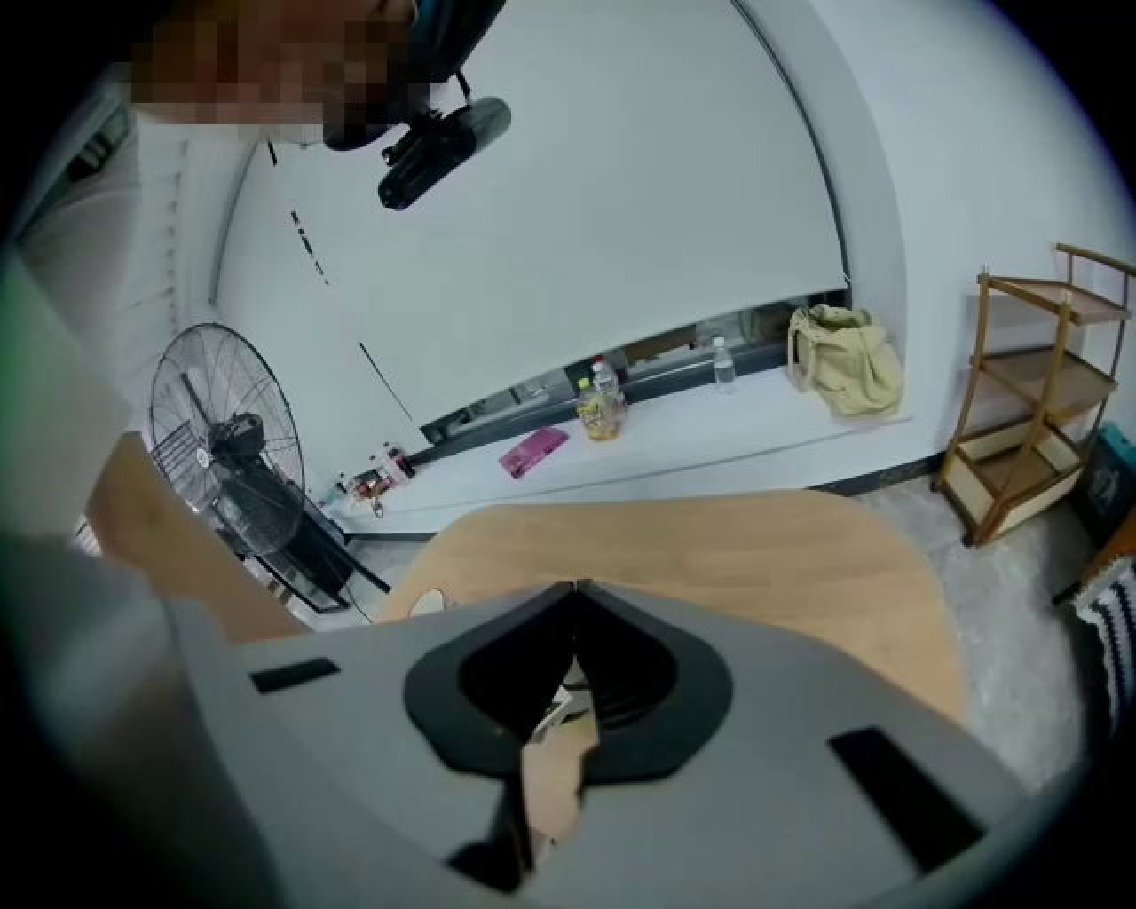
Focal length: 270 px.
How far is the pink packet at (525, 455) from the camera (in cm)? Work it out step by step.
True size ≈ 24.1 cm
Endpoints: (506, 471), (557, 429)
Apparent size = √((557 − 506)² + (471 − 429)²) = 66 px
Distance from the camera = focal length × true size / apparent size = 270 × 24.1 / 66 = 98.6 cm
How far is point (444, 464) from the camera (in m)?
1.312
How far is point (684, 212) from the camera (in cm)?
50.6
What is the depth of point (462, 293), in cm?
75.4
